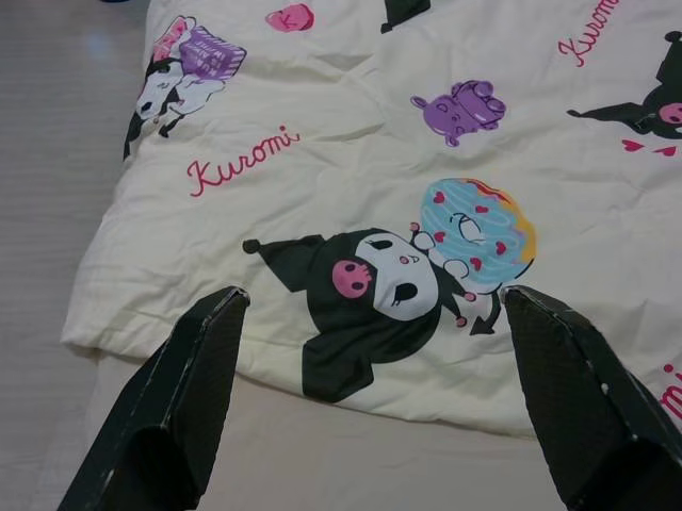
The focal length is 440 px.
Measured in 3D, the distance from the point at (236, 273) to the point at (321, 60) is thirteen inches.
Between the point at (423, 84) and the point at (236, 273), the greater distance from the camera belongs to the point at (423, 84).
The depth of the point at (321, 60) minus the depth of the point at (150, 220) comes out to four inches.
